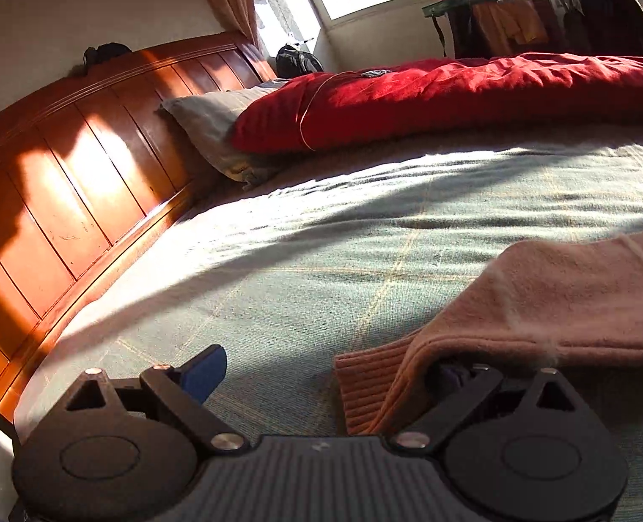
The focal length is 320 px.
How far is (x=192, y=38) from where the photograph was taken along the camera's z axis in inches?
34.72

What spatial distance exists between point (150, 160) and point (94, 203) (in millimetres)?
205

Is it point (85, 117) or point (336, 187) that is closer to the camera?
point (336, 187)

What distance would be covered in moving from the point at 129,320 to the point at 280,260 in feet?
0.78

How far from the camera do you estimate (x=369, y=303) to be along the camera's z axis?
236mm

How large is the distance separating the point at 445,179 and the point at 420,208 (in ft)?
0.26

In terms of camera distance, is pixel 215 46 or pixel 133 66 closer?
pixel 133 66

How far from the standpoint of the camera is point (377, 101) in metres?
0.56

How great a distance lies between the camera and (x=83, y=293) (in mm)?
525

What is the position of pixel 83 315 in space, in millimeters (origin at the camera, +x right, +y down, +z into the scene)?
(-462, 100, 473)

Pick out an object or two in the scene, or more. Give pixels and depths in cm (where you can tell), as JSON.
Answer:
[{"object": "headboard", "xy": [91, 158], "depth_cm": 57.6}, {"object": "sleeve cuff", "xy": [378, 382]}, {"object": "pillow", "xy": [209, 124], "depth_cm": 75.8}]

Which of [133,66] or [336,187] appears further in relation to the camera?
[133,66]

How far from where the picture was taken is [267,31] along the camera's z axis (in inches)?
52.05

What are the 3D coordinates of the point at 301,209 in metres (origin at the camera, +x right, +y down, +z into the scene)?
(-0.029, -0.075, 0.454)

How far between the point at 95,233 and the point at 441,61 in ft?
3.15

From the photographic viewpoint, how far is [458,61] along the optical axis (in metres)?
0.66

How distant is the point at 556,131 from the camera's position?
385mm

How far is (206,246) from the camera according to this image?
0.49 m
